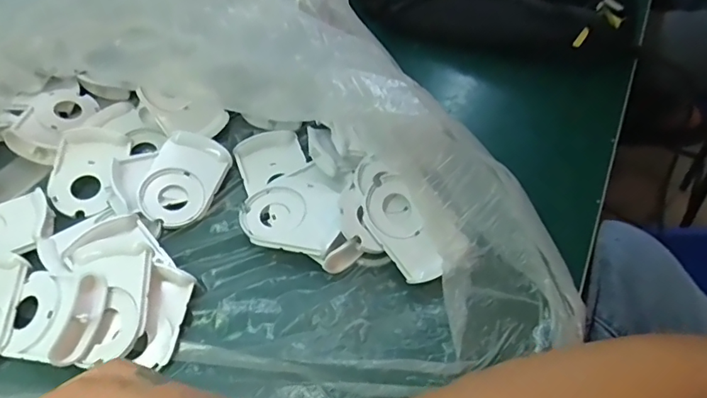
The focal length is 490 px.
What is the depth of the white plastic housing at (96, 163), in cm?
41.1
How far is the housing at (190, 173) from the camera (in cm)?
40.5
